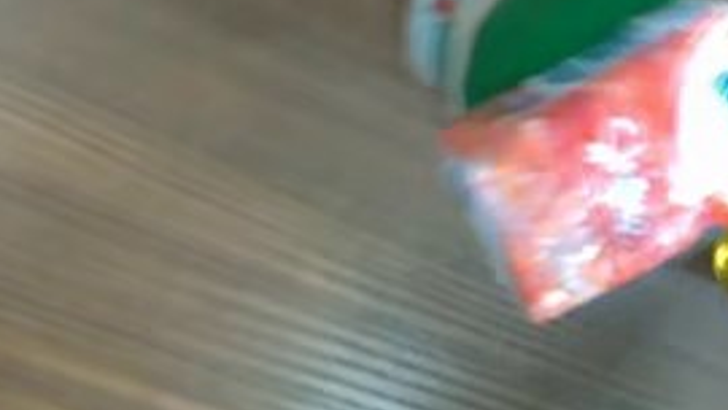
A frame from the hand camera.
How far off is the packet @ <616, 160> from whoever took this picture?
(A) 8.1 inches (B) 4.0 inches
(A) 8.1 inches

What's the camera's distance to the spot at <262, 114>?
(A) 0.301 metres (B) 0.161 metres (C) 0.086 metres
(A) 0.301 metres

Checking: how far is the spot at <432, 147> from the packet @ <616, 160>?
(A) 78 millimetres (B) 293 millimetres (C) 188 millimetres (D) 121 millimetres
(D) 121 millimetres

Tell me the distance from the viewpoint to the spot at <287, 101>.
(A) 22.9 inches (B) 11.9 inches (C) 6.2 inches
(B) 11.9 inches

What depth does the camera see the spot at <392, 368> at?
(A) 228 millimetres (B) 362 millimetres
(B) 362 millimetres

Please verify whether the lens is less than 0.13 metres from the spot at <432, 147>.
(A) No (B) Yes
(A) No

